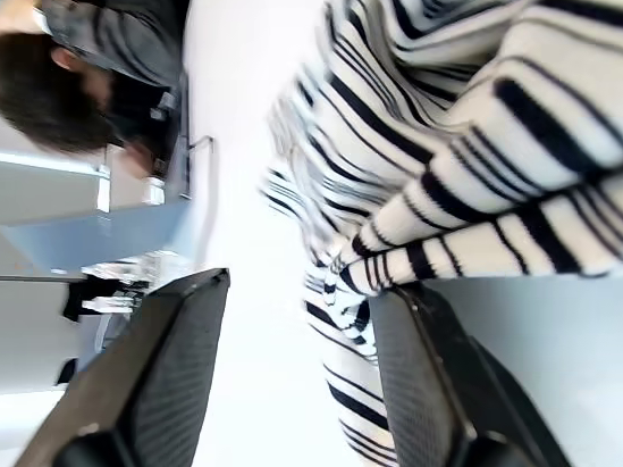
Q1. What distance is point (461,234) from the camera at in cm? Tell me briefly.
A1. The depth is 7.1 centimeters.

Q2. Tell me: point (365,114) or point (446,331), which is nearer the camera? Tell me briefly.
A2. Point (446,331), it seems.

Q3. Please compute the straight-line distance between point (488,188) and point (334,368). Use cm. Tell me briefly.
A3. approx 8.6 centimeters

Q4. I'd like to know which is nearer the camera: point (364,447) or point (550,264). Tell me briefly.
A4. I'd say point (550,264).

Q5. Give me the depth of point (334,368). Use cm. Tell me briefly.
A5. Looks like 12.4 centimeters.

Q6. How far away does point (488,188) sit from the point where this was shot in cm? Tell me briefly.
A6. Estimated at 6.6 centimeters.

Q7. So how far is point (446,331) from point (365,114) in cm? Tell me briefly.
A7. Estimated: 6.9 centimeters.

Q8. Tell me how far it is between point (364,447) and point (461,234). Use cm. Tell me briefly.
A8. 8.8 centimeters

